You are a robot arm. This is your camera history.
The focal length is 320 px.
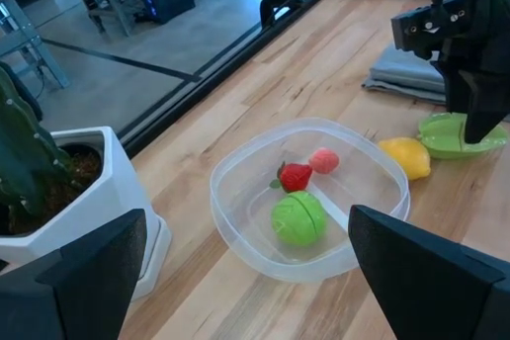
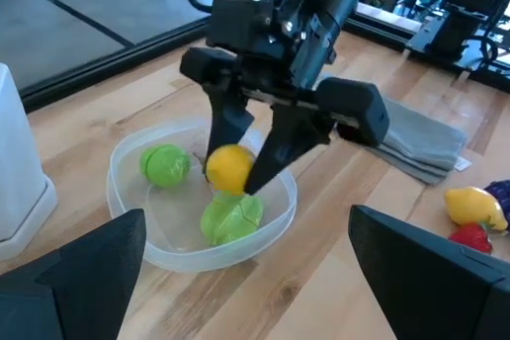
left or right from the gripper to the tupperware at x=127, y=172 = left
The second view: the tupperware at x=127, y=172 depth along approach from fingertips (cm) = 23
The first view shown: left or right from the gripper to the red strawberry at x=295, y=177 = right
